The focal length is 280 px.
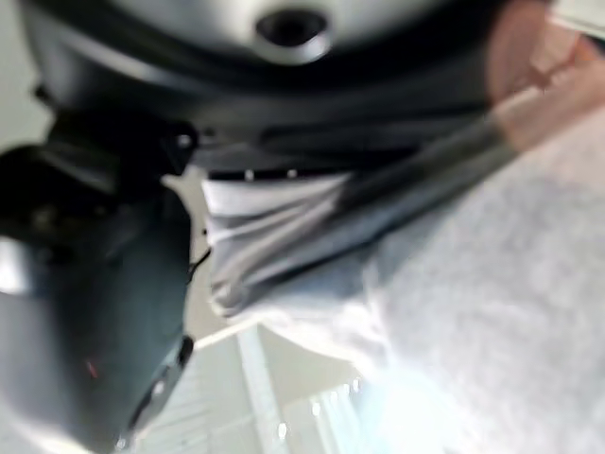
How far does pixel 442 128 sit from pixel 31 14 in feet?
0.250

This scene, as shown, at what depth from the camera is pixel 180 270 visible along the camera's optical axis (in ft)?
0.241

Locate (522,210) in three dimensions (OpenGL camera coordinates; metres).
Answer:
(0.060, 0.007, -0.078)

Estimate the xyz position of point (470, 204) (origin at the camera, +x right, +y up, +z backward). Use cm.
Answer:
(4.9, 0.9, -8.3)

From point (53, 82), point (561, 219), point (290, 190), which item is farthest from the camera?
point (290, 190)

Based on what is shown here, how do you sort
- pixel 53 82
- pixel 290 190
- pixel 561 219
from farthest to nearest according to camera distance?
pixel 290 190 > pixel 561 219 > pixel 53 82

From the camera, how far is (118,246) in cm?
5.7

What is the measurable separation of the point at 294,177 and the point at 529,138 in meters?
0.071

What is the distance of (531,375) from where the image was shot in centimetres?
6.6

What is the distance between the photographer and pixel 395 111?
63 mm

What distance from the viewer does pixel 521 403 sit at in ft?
0.214

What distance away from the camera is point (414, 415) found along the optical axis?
82mm

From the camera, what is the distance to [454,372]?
0.075 m

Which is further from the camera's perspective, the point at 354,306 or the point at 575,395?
the point at 354,306

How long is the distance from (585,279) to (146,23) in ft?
0.345

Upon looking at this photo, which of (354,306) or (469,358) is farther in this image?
(354,306)

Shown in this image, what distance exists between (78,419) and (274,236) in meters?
0.068

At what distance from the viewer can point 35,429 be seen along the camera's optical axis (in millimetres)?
62

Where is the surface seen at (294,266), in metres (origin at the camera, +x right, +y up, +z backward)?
(-0.002, -0.011, -0.101)

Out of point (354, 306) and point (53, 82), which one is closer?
point (53, 82)

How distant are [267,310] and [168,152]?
6.5cm

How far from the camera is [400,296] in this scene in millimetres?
93

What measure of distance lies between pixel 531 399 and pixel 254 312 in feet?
0.267
